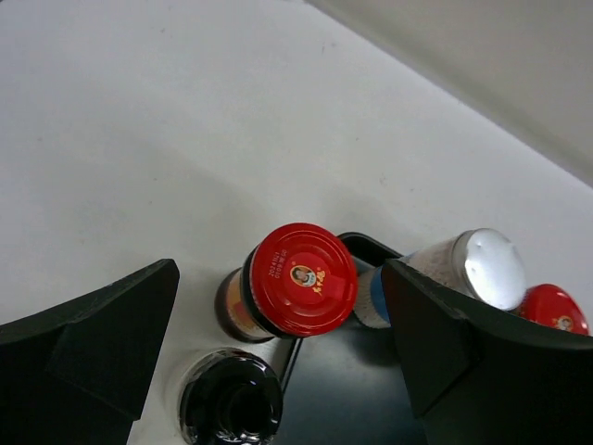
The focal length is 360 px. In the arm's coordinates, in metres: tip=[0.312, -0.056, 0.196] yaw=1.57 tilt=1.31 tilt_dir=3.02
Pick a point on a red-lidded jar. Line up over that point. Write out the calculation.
Red-lidded jar: pixel (293, 287)
Spot straight below the gripper: (198, 326)
Error right in the picture ≈ 0.028 m
Error up in the picture ≈ 0.006 m
Picture right, in the arm's axes = (cos(yaw), sin(yaw)) = (cos(1.57), sin(1.57)) = (0.001, 1.000)
Picture up, in the arm's axes = (-sin(yaw), cos(yaw)) = (-1.000, 0.001)
Move = error right × picture right + error up × picture up = 0.028 × (0.001, 1.000) + 0.006 × (-1.000, 0.001) = (-0.006, 0.028) m
Target = tip + move = (0.312, -0.056) + (-0.006, 0.028) = (0.306, -0.028) m
Distance to move = √((-0.006)² + 0.028²) = 0.029 m
Already lined up (within 0.02 m)? 0.029 ≥ 0.02, so no
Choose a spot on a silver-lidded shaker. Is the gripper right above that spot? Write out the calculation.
Silver-lidded shaker: pixel (478, 263)
Spot straight below the gripper: (198, 326)
Error right in the picture ≈ 0.154 m
Error up in the picture ≈ 0.028 m
Picture right, in the arm's axes = (cos(yaw), sin(yaw)) = (cos(1.57), sin(1.57)) = (0.001, 1.000)
Picture up, in the arm's axes = (-sin(yaw), cos(yaw)) = (-1.000, 0.001)
Move = error right × picture right + error up × picture up = 0.154 × (0.001, 1.000) + 0.028 × (-1.000, 0.001) = (-0.028, 0.154) m
Target = tip + move = (0.312, -0.056) + (-0.028, 0.154) = (0.284, 0.098) m
Distance to move = √((-0.028)² + 0.154²) = 0.157 m
Lined up (within 0.02 m)? 0.157 ≥ 0.02, so no
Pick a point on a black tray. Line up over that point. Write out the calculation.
Black tray: pixel (345, 394)
Spot straight below the gripper: (198, 326)
Error right in the picture ≈ 0.138 m
Error up in the picture ≈ -0.054 m
Picture right, in the arm's axes = (cos(yaw), sin(yaw)) = (cos(1.57), sin(1.57)) = (0.001, 1.000)
Picture up, in the arm's axes = (-sin(yaw), cos(yaw)) = (-1.000, 0.001)
Move = error right × picture right + error up × picture up = 0.138 × (0.001, 1.000) + (-0.054) × (-1.000, 0.001) = (0.054, 0.138) m
Target = tip + move = (0.312, -0.056) + (0.054, 0.138) = (0.366, 0.082) m
Distance to move = √(0.054² + 0.138²) = 0.148 m
Already lined up (within 0.02 m)? 0.148 ≥ 0.02, so no
